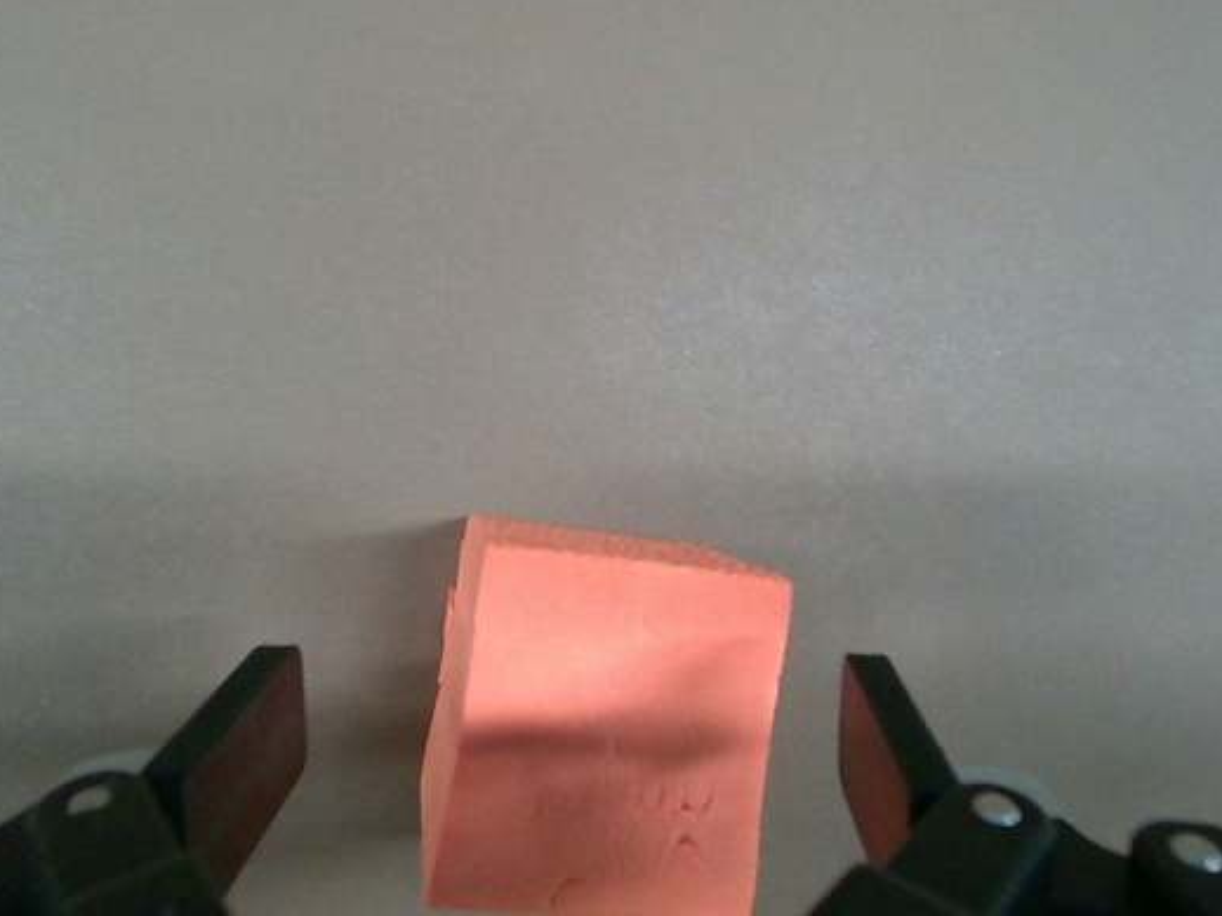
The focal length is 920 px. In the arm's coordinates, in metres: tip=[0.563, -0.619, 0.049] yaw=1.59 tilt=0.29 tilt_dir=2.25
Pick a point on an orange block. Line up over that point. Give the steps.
Orange block: at (611, 667)
Where the gripper would land: (574, 706)
Gap right in the image ≈ 0.005 m
Gap up in the image ≈ 0.008 m
Image right, in the arm's axes = (cos(yaw), sin(yaw)) = (cos(1.59), sin(1.59)) = (-0.019, 1.000)
Image up, in the arm's axes = (-sin(yaw), cos(yaw)) = (-1.000, -0.019)
Move = gap right × image right + gap up × image up = 0.005 × (-0.019, 1.000) + 0.008 × (-1.000, -0.019) = (-0.008, 0.005) m
Goal = tip + move = (0.563, -0.619) + (-0.008, 0.005) = (0.555, -0.614) m
Length of the move = √((-0.008)² + 0.005²) = 0.009 m
Lined up before moving (within 0.02 m)? 0.009 < 0.02, so yes
